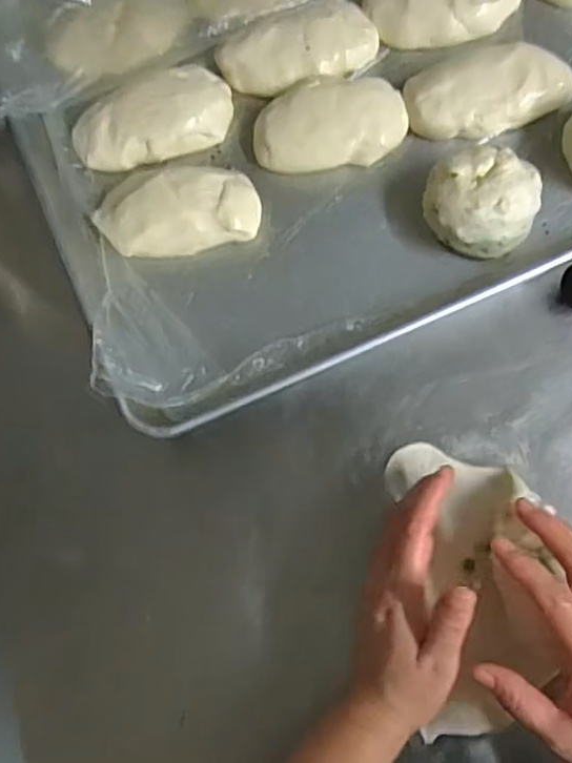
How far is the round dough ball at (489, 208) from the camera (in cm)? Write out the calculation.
Edges: (422, 200), (541, 200)
Actual size ≈ 8.8 cm
Apparent size = 541 − 422 = 119 px
Focal length ≈ 670 px
Distance from the camera = focal length × actual size / apparent size = 670 × 8.8 / 119 = 49.5 cm
